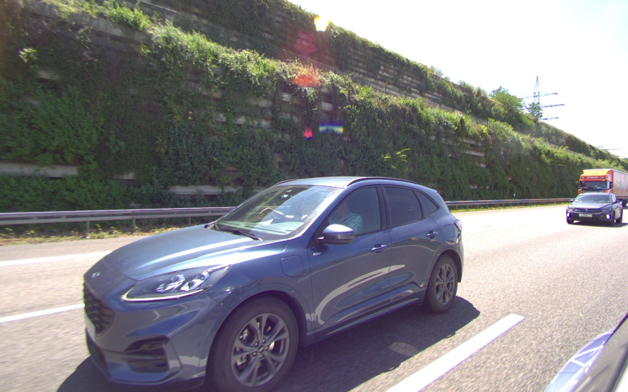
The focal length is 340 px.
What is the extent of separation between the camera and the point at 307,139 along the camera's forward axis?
68.5 feet

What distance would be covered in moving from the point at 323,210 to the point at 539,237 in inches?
392

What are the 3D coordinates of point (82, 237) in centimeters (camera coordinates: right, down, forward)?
(-725, 124, 1052)

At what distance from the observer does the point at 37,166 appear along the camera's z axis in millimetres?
12220

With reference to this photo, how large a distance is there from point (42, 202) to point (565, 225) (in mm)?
21094

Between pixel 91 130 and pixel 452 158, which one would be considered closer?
pixel 91 130

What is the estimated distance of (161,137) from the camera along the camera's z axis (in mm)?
15079

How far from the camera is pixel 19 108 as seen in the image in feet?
39.8

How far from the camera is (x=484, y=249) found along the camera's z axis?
28.3ft

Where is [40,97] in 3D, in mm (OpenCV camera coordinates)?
(-10211, -3536, 12446)

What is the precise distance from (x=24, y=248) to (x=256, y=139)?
11.7 m

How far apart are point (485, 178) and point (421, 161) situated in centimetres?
1204

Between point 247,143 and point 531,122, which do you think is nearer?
point 247,143

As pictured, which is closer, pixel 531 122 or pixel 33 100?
pixel 33 100

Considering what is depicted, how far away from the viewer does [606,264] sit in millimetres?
7025

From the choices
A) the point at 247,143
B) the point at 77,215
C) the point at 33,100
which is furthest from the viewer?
the point at 247,143

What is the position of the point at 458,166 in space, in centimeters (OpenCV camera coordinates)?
(1409, -274, 3333)

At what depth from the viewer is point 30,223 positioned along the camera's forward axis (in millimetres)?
10931

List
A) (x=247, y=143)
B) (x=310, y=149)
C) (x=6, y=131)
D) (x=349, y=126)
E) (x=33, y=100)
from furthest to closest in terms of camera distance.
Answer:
(x=349, y=126)
(x=310, y=149)
(x=247, y=143)
(x=33, y=100)
(x=6, y=131)

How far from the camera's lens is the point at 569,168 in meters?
62.0

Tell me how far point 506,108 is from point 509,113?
1.52m

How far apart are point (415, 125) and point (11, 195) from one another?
87.9 feet

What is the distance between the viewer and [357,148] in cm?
2359
